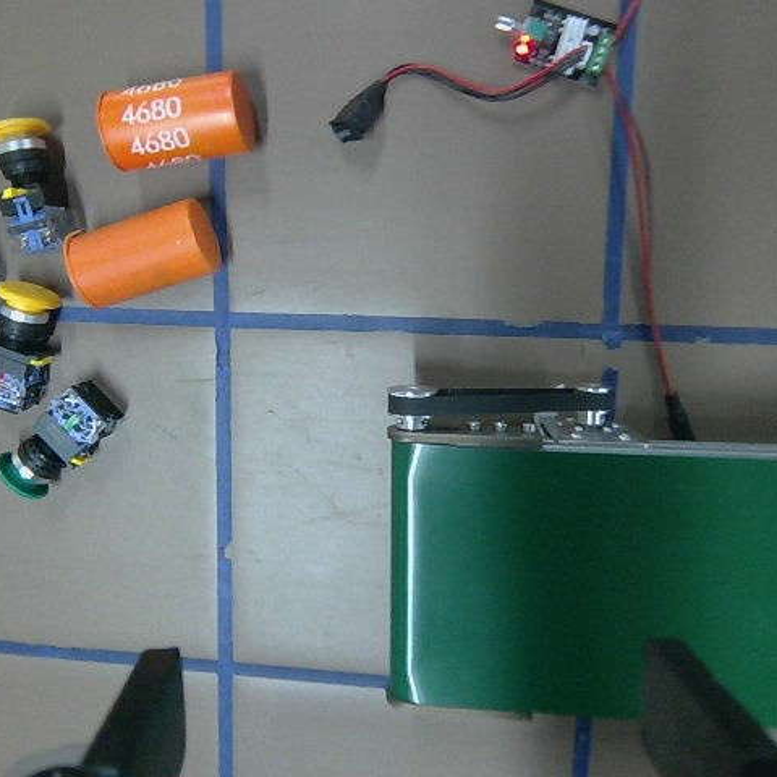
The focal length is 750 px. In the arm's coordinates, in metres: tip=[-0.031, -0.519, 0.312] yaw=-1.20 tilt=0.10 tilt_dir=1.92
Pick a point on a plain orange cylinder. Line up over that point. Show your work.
Plain orange cylinder: at (165, 246)
Where the gripper would land: (421, 447)
Offset right in the picture ≈ -0.146 m
Offset up in the picture ≈ 0.113 m
Picture right, in the arm's axes = (cos(yaw), sin(yaw)) = (cos(-1.20), sin(-1.20)) = (0.362, -0.932)
Picture up, in the arm's axes = (-sin(yaw), cos(yaw)) = (0.932, 0.362)
Move = offset right · picture right + offset up · picture up = -0.146 · (0.362, -0.932) + 0.113 · (0.932, 0.362) = (0.052, 0.177) m
New position = tip + move = (-0.031, -0.519) + (0.052, 0.177) = (0.021, -0.342) m
Distance to move = √(0.052² + 0.177²) = 0.184 m
Lined up before moving (within 0.02 m)? 0.184 ≥ 0.02, so no
